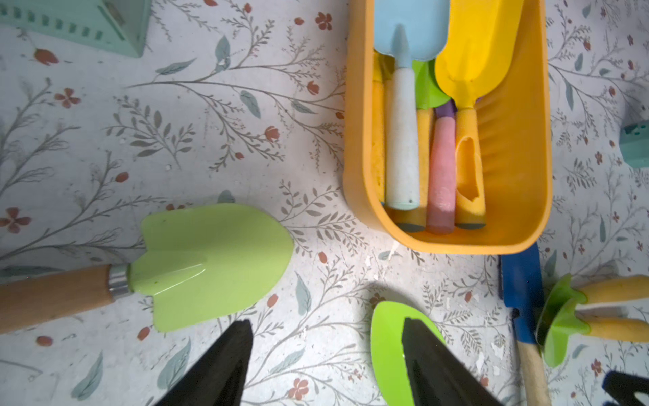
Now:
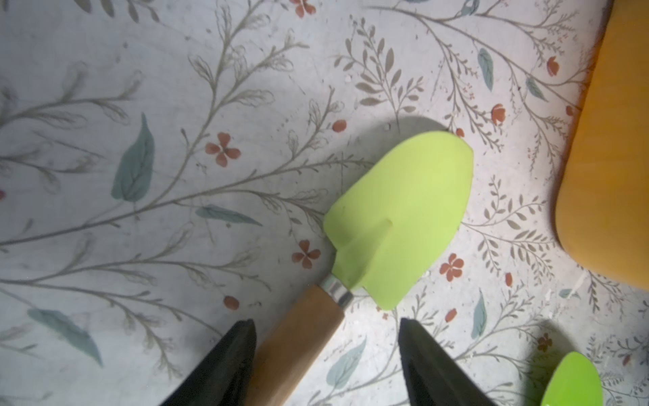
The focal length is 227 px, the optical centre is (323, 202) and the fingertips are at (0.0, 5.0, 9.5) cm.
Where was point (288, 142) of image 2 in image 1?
[76, 200]
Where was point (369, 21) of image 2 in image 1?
[132, 96]
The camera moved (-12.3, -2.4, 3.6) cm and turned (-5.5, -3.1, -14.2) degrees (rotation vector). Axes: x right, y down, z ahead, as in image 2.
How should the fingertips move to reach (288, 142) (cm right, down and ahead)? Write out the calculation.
In image 1: (76, 200)
Lens distortion: small
With the camera's turn undone = (76, 200) rotated by (5.5, 3.1, 14.2) degrees = (107, 122)
Parallax in x = 107 - 288 = -181 px
Pixels from centre = 107 - 323 = -216 px
Depth = (focal length * move right - pixels from centre * move ahead) / parallax = (227 * (-12.3) - (-216) * 3.6) / (-181) = (-2792.1 - (-777.6)) / (-181) = -2014.5 / (-181) = 11.1 cm
Right of the camera = (x - centre x) * depth / focal length = (288 - 323) * 11.1 / 227 = -1.7 cm
Down from the camera = (y - centre y) * depth / focal length = (142 - 202) * 11.1 / 227 = -2.9 cm
From the fingertips = (right, down, depth) - fingertips = (-1.7, -2.9, 11.1) - (0.0, 5.0, 9.5) = (-1.7, -7.9, 1.6) cm
Between the fingers? no
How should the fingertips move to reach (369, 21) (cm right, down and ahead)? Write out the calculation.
In image 1: (132, 96)
Lens distortion: small
With the camera's turn undone = (132, 96) rotated by (5.5, 3.1, 14.2) degrees = (176, 29)
Parallax in x = 176 - 369 = -193 px
Pixels from centre = 176 - 323 = -147 px
Depth = (focal length * move right - pixels from centre * move ahead) / parallax = (227 * (-12.3) - (-147) * 3.6) / (-193) = (-2792.1 - (-529.2)) / (-193) = -2262.9 / (-193) = 11.7 cm
Right of the camera ≈ 2.4 cm
Down from the camera ≈ -8.8 cm
From the fingertips = (right, down, depth) - fingertips = (2.4, -8.8, 11.7) - (0.0, 5.0, 9.5) = (2.4, -13.8, 2.2) cm
Between the fingers? no
